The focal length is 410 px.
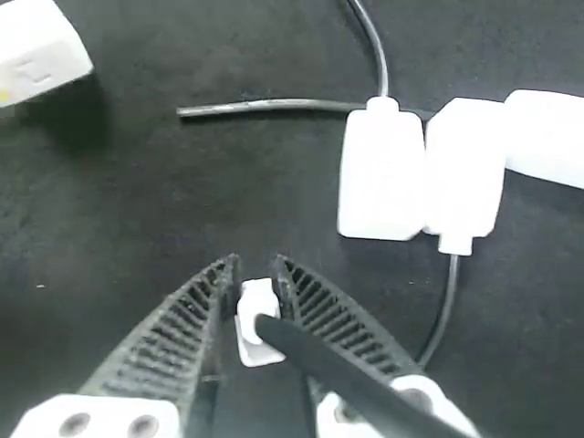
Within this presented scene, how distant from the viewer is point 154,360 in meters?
0.09

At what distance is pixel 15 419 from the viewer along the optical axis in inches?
6.26

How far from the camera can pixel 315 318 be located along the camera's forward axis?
103mm

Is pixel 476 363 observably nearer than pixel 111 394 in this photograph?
No

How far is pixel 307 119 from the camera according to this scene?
0.18 metres

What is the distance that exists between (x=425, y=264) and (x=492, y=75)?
9.0 cm

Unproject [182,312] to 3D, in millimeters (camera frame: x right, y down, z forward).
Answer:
(-26, 25, 102)

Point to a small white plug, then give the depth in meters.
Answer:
(255, 306), 0.116 meters

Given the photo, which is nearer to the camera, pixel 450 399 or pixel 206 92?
pixel 450 399

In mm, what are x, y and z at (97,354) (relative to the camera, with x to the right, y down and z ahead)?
(-74, 56, 164)

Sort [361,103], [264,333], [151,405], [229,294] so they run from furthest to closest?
[361,103] → [229,294] → [264,333] → [151,405]

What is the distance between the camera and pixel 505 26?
18.9 centimetres

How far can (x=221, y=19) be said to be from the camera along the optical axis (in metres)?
0.19

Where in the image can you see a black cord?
(319, 360)

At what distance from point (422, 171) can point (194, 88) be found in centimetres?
10.5

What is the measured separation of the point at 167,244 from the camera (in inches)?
6.78

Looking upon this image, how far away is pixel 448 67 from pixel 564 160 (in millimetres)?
63

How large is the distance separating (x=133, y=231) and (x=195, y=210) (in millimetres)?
27

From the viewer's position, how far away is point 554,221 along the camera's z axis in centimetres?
17.0
